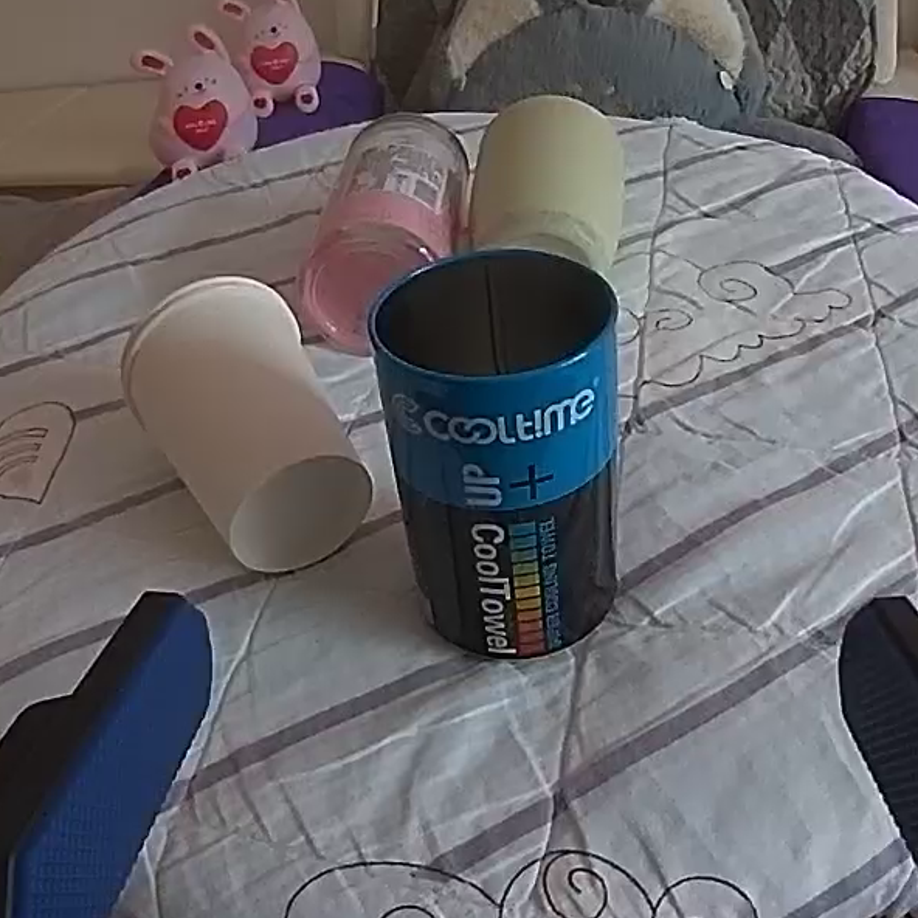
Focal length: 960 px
The actual distance between the striped quilt at [602, 903] and the white paper cup at [224, 393] is close to 20.2 centimetres.
Of the white paper cup at [224, 393] and the striped quilt at [602, 903], the one sitting further away is the white paper cup.
From the image, the width of the white paper cup at [224, 393] is estimated at 5.7 centimetres.
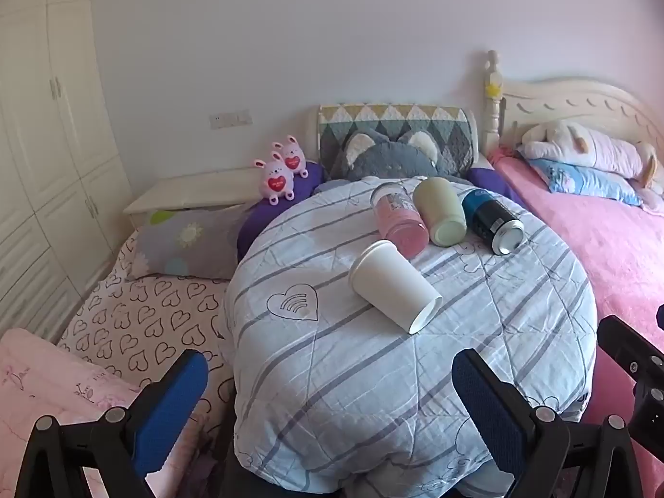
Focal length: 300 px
The actual distance between the white paper cup at [381, 276] and the heart-print sheet at [133, 330] is close to 102.2 centimetres.
Of the pink jar at [399, 222] and the white paper cup at [381, 276], the one sitting further away is the pink jar.
